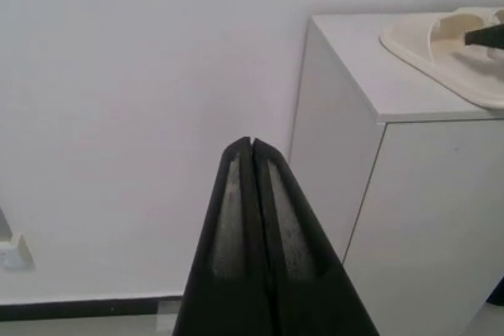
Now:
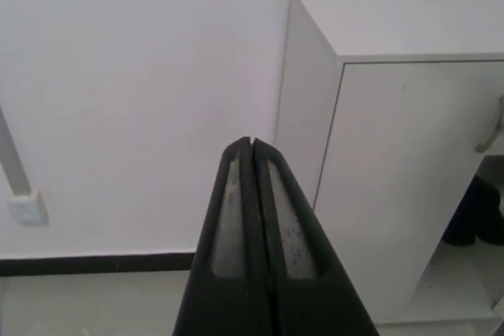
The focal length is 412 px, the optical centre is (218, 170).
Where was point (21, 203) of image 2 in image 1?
[1, 251]
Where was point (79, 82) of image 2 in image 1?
[63, 120]
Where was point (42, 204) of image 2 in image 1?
[24, 250]
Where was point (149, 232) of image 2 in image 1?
[145, 277]
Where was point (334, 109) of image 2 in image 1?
[369, 172]
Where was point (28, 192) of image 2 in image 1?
[8, 237]
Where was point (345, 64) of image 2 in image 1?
[387, 124]
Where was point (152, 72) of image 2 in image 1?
[147, 108]
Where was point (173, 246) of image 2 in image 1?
[174, 288]
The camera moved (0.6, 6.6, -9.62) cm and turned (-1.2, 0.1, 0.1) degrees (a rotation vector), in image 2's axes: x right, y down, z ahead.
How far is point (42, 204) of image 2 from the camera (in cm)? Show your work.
Same point in image 1: (24, 250)
Lens distortion: small
Without the rotation = (24, 250) rotated by (1.2, -0.1, -0.1) degrees = (24, 241)
Disparity in y = 241 - 204 = 37 px
Pixels from centre = 241 - 170 = 71 px
Depth = (focal length * move down - pixels from centre * move ahead) / disparity = (412 * 6.6 - 71 * (-9.62)) / 37 = (2719.2 - (-683.02)) / 37 = 3402.22 / 37 = 92.0 cm
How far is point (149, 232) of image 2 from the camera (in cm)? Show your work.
Same point in image 1: (145, 277)
Lens distortion: small
Without the rotation = (145, 277) rotated by (1.2, -0.1, -0.1) degrees = (145, 268)
Disparity in y = 268 - 232 = 36 px
Pixels from centre = 268 - 170 = 98 px
Depth = (focal length * move down - pixels from centre * move ahead) / disparity = (412 * 6.6 - 98 * (-9.62)) / 36 = (2719.2 - (-942.76)) / 36 = 3661.96 / 36 = 101.7 cm
